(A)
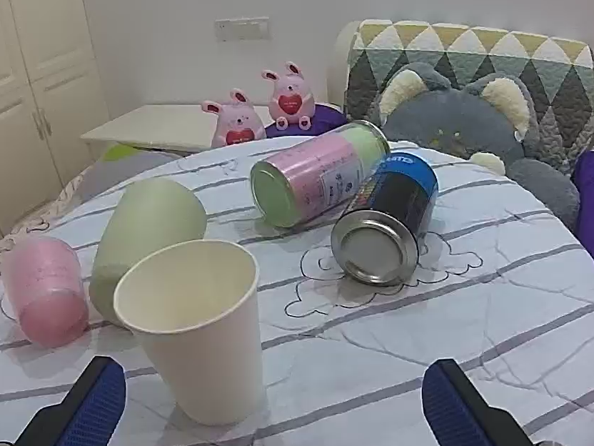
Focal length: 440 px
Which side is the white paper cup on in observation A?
Left.
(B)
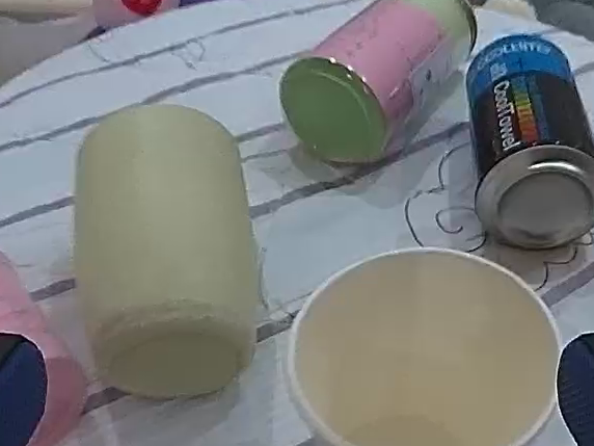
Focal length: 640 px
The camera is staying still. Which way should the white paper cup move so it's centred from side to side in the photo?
Left.
